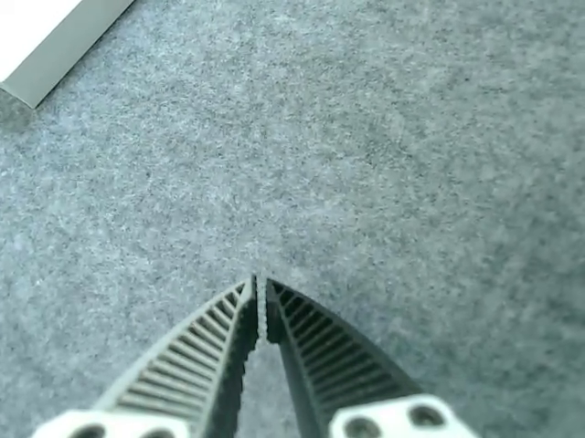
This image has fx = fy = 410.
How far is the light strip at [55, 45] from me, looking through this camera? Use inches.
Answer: 7.8 in
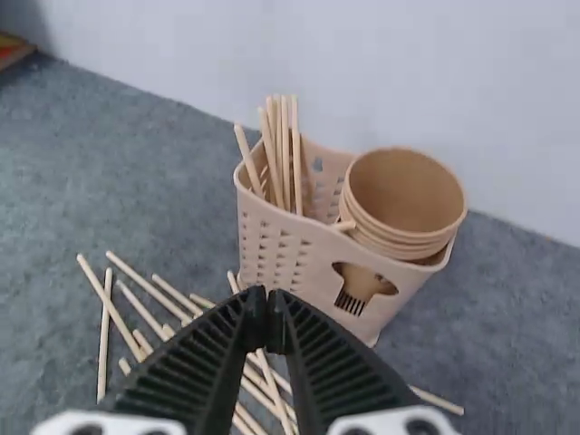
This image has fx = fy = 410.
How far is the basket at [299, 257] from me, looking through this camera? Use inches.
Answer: 11.8 in
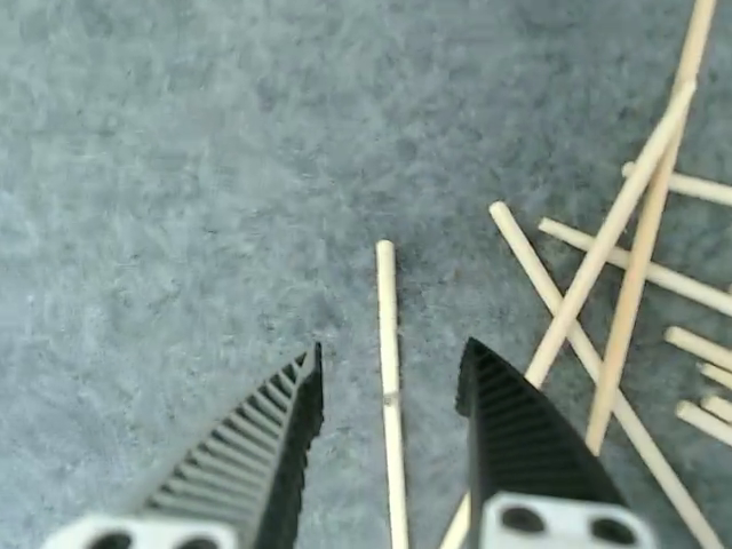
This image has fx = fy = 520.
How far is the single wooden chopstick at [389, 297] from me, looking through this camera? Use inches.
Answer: 6.7 in
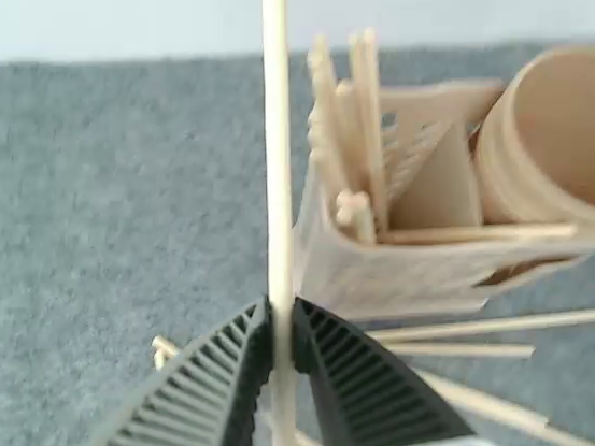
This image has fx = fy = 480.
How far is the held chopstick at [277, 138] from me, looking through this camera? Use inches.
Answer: 4.5 in
